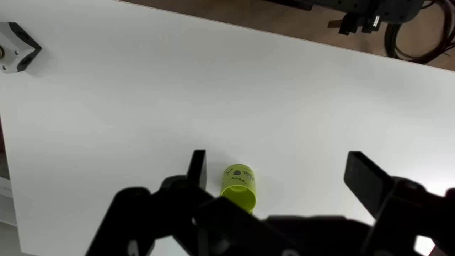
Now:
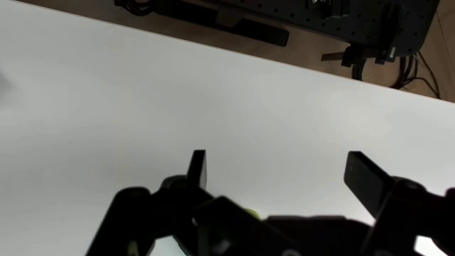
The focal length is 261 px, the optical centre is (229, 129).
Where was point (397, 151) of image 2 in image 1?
[390, 118]
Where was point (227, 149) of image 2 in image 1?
[223, 112]
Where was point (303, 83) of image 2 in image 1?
[293, 52]
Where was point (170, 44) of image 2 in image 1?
[171, 19]
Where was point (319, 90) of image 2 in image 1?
[309, 59]
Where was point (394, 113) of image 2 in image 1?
[387, 81]
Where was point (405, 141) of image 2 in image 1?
[398, 109]
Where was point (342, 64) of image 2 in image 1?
[340, 32]
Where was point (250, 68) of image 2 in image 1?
[241, 38]
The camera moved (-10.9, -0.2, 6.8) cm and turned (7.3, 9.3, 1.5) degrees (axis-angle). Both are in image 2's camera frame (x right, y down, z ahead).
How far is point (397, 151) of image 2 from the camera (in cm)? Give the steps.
In image 1: (390, 118)
Lens distortion: small
With the camera's turn undone = (390, 118) rotated by (-7.3, -9.3, -1.5) degrees = (337, 148)
Parallax in x = 337 - 397 = -60 px
Pixels from centre = 337 - 229 = 108 px
Depth = (focal length * move right - pixels from centre * move ahead) / parallax = (261 * (-10.9) - 108 * 6.8) / (-60) = (-2844.9 - 734.4) / (-60) = -3579.3 / (-60) = 59.7 cm
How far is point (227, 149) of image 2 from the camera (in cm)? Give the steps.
In image 1: (223, 112)
Lens distortion: small
With the camera's turn undone = (223, 112) rotated by (-7.3, -9.3, -1.5) degrees = (180, 146)
Parallax in x = 180 - 227 = -47 px
Pixels from centre = 180 - 229 = -49 px
Depth = (focal length * move right - pixels from centre * move ahead) / parallax = (261 * (-10.9) - (-49) * 6.8) / (-47) = (-2844.9 - (-333.2)) / (-47) = -2511.7 / (-47) = 53.4 cm
